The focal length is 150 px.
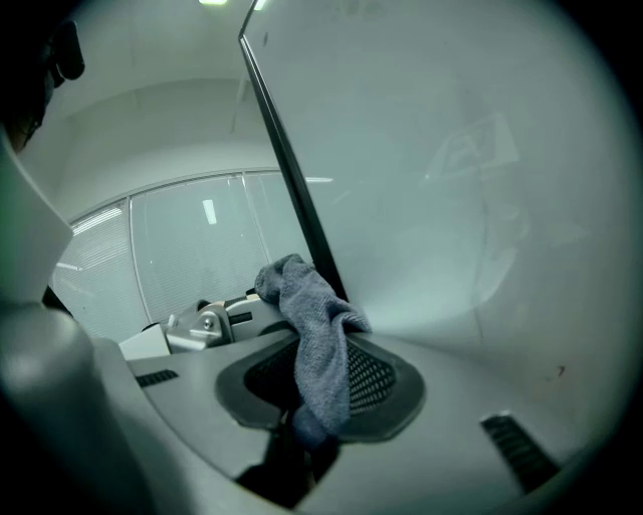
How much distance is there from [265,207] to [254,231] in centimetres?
27.1

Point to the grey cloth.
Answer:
(319, 338)

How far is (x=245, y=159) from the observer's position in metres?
1.316

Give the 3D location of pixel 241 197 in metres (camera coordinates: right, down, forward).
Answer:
(-0.751, -0.543, 1.264)

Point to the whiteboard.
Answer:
[461,170]

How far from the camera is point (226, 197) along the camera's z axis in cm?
119.0

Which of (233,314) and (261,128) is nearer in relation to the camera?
(233,314)

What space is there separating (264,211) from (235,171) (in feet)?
1.694

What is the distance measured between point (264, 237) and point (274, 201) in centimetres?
39.9

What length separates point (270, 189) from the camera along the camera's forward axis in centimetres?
142.8

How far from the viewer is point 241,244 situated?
1.204 m

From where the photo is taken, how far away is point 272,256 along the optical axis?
1.327 m

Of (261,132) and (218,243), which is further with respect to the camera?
(261,132)

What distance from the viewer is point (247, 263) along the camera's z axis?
1203mm

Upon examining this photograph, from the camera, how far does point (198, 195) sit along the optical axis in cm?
105.8

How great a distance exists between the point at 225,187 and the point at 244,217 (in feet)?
1.171

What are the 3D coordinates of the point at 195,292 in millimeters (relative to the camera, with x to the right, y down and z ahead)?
(-974, 281, 946)

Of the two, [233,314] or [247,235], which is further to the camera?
[247,235]

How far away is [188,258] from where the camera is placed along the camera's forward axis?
0.960 metres
